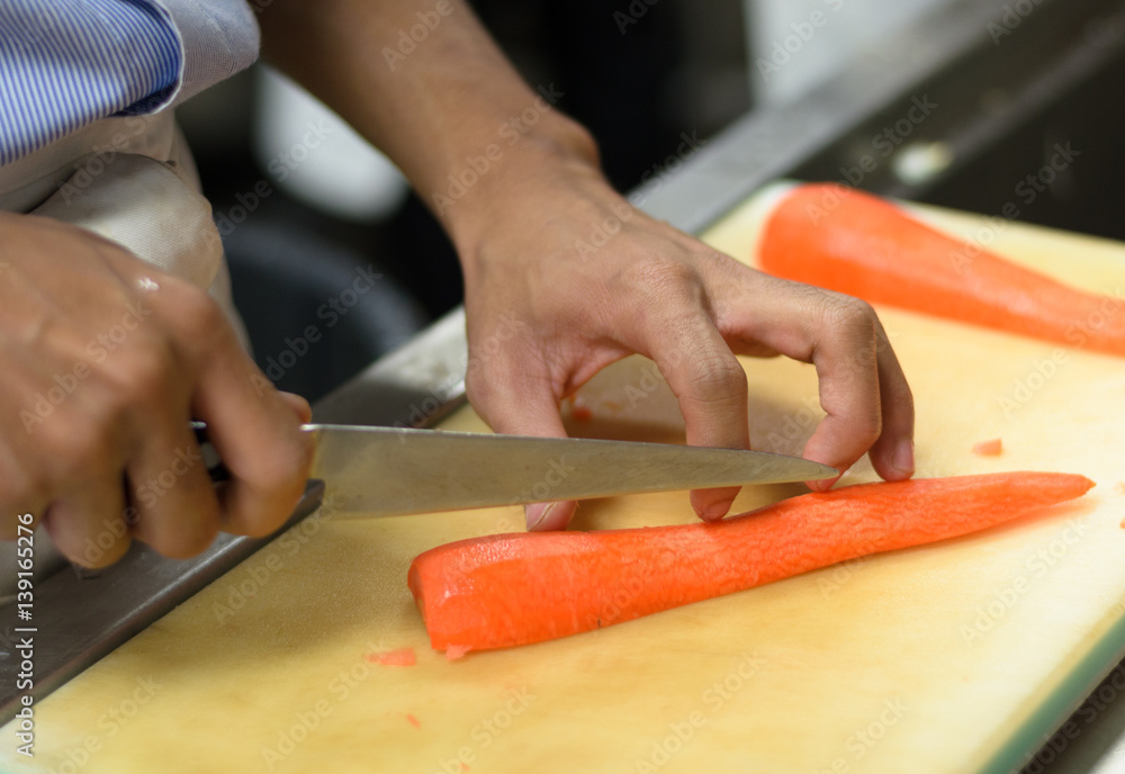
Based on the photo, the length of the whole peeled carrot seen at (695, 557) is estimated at 0.207 m.
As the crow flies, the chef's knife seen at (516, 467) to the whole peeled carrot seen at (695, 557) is 0.068 m.
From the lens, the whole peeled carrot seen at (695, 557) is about 0.543 m away.
